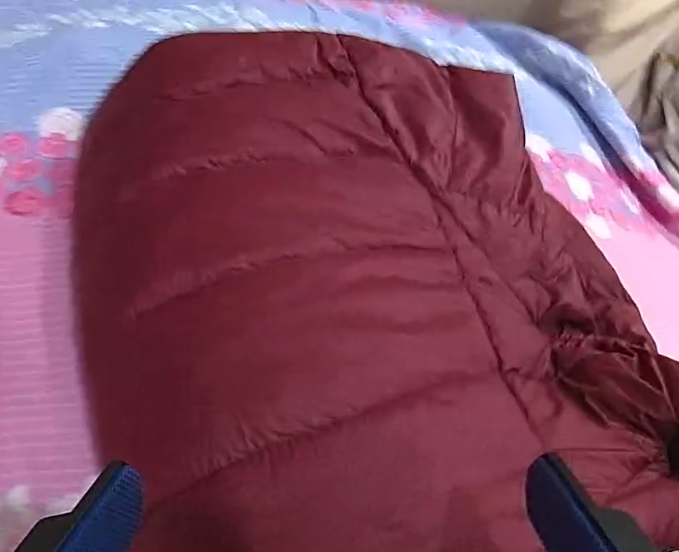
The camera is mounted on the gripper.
### Check which of pixel (620, 136) and pixel (491, 129) is farther from the camera. Use a full sentence.
Of the pair pixel (620, 136) and pixel (491, 129), the one farther out is pixel (620, 136).

### Give a pixel on a maroon quilted jacket, and its distance along the optical axis in centimeters. Write "absent" for anything that's not in the picture.
(333, 308), 16.7 centimeters

